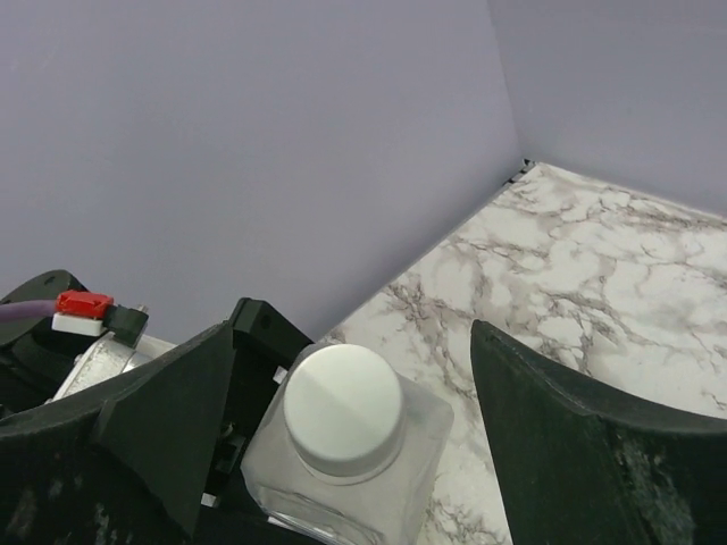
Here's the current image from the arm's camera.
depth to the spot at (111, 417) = 8.0 cm
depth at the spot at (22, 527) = 6.3 cm
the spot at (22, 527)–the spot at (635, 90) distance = 70.6 cm
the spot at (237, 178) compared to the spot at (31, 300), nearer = the spot at (31, 300)
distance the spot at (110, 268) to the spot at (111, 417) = 54.9 cm
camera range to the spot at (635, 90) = 57.4 cm
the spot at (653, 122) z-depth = 58.3 cm
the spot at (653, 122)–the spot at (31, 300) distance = 69.4 cm
